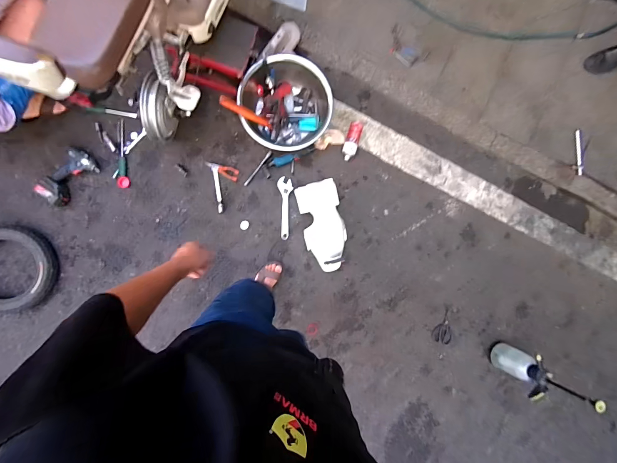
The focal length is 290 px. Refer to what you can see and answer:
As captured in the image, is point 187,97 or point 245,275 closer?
point 187,97

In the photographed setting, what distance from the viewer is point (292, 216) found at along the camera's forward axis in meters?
1.37

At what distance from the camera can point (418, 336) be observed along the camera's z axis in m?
1.46

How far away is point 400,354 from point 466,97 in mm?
1346

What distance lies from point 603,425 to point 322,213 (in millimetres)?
1927

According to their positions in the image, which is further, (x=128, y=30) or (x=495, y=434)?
(x=495, y=434)

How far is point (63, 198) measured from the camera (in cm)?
119.6

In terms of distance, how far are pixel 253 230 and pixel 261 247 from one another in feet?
0.29

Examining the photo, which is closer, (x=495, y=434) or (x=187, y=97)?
(x=187, y=97)

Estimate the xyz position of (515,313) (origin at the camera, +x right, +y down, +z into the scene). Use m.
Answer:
(1.092, 0.434, 1.521)

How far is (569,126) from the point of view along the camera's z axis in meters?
1.57

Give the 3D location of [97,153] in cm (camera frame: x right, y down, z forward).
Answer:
(-89.8, -33.0, 122.6)

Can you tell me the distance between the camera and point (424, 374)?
1451 mm

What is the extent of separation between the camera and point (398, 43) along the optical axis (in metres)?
1.44

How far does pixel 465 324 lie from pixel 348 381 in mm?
672

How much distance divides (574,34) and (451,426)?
6.940 feet

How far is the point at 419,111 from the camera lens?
149.8 centimetres

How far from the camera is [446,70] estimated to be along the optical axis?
1.47 meters

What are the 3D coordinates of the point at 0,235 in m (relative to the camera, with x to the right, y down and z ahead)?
(-1.204, 0.014, 1.128)

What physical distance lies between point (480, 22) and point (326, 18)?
905 mm

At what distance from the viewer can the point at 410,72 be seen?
1457mm

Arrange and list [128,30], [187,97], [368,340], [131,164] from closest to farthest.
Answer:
1. [128,30]
2. [187,97]
3. [131,164]
4. [368,340]

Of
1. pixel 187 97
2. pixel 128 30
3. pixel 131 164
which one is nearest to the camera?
pixel 128 30
